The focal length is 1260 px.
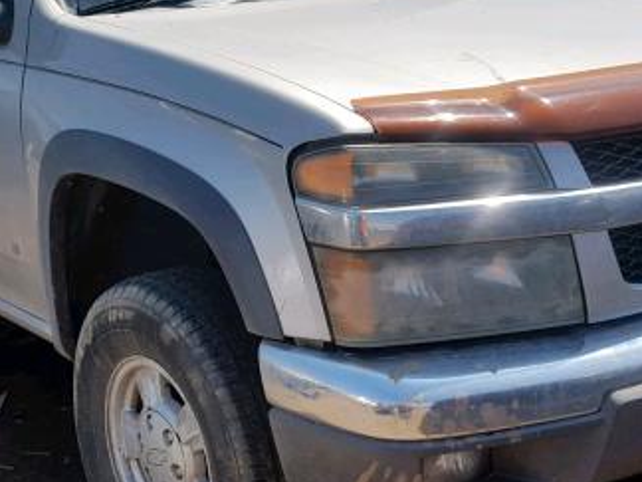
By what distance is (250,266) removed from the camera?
2.51 metres

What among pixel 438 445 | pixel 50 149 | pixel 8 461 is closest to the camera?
pixel 438 445

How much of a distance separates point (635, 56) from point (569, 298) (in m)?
0.61

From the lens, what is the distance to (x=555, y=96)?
2440 mm

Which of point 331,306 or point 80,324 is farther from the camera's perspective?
point 80,324

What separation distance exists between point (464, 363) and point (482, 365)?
33 millimetres

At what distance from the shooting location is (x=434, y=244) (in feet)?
7.75

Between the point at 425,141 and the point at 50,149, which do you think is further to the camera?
the point at 50,149

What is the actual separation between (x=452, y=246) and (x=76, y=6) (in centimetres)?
140

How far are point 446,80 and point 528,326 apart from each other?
1.72 ft

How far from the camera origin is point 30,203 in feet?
10.8

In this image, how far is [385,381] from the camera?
7.67 feet

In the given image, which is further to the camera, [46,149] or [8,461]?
[8,461]

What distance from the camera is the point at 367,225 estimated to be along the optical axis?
235 centimetres

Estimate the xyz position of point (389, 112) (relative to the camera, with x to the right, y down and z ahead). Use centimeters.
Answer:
(13, -25, 240)

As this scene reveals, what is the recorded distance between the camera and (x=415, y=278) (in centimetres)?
238

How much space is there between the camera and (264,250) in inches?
97.9

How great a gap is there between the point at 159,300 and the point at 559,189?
94cm

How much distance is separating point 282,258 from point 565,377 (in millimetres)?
586

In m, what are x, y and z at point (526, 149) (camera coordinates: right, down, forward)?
(0.39, -0.18, 2.42)

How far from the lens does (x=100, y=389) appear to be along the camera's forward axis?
311 cm

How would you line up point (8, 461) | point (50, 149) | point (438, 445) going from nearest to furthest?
point (438, 445) → point (50, 149) → point (8, 461)

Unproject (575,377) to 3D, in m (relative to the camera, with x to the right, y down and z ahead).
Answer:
(0.48, 0.26, 2.36)
